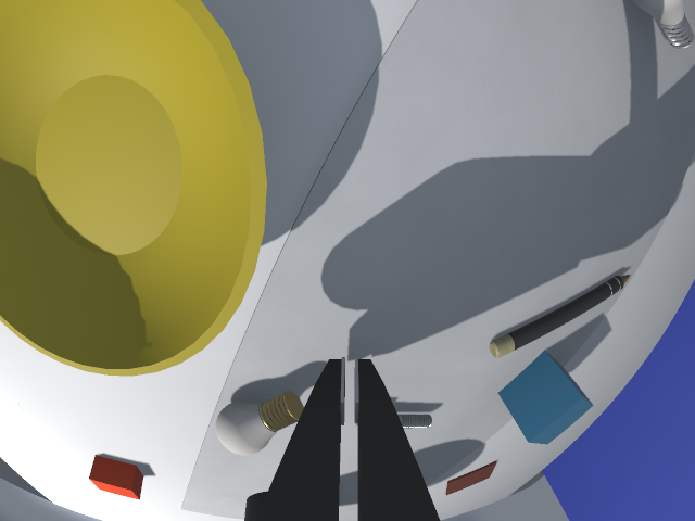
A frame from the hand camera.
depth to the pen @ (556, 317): 135 mm
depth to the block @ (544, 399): 143 mm
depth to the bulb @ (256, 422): 112 mm
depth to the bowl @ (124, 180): 74 mm
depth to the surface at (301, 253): 99 mm
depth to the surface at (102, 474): 137 mm
